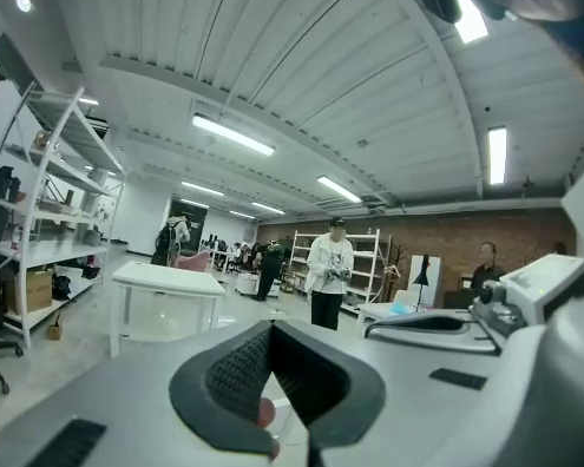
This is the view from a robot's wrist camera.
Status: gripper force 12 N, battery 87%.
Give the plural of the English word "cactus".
Cacti or cactuses
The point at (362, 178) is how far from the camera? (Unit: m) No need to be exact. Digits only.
3.3
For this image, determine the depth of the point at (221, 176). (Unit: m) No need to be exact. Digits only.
4.6
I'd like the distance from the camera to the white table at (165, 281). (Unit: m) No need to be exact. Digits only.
1.1
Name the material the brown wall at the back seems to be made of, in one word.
Brick
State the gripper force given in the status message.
12 N
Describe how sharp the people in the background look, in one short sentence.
The people in the background look small and blurry, with little fine detail.
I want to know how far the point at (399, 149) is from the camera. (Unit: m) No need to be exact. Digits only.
2.4
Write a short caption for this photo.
Gripper's view of a busy workshop
